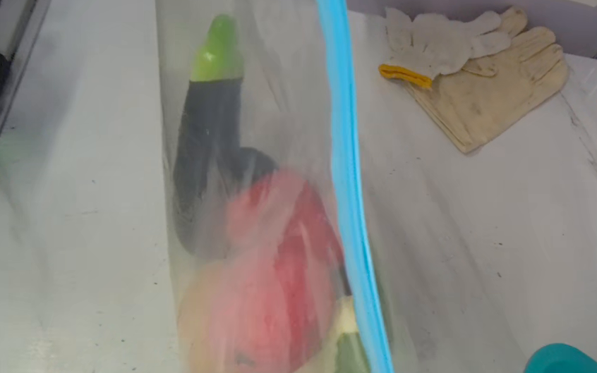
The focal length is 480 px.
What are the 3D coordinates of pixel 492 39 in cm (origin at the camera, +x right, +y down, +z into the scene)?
(25.9, -18.4, 61.9)

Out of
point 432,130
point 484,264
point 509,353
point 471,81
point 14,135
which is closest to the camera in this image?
point 509,353

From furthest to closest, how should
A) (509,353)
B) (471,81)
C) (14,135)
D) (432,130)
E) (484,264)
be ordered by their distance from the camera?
(471,81) > (432,130) > (14,135) > (484,264) > (509,353)

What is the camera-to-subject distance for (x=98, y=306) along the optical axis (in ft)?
1.415

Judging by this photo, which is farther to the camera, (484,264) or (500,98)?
(500,98)

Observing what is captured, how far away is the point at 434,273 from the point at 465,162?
142 mm

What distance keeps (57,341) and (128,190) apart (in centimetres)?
13.7

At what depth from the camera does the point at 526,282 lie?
460 millimetres

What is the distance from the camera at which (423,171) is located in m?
0.522

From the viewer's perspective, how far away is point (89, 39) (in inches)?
22.62

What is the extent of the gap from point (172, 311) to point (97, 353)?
0.061 metres

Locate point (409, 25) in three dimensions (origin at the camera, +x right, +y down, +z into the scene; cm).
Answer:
(14.7, -19.2, 62.3)

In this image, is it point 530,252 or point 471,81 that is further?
point 471,81

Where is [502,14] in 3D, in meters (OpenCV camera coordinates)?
(0.289, -0.227, 0.656)

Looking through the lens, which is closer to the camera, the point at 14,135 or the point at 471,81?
the point at 14,135

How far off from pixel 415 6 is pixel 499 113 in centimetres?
19.4

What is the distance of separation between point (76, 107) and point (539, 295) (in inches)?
19.44

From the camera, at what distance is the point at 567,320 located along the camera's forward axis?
17.31 inches

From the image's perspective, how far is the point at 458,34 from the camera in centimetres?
61.0

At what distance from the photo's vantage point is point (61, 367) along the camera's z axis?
406 mm

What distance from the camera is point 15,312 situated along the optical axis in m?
0.427

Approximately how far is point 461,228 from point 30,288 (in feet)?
1.278

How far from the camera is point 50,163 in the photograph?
0.497m
